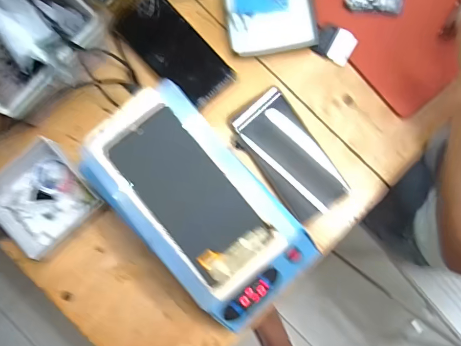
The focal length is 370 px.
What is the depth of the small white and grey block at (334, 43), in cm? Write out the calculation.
Opposite edges: (318, 28), (355, 49)
Physical size ≈ 5.4 cm
Size in the image = √((355 - 318)² + (49 - 28)²) = 43 px
Depth = focal length · physical size / size in the image = 370 · 5.4 / 43 = 46.5 cm
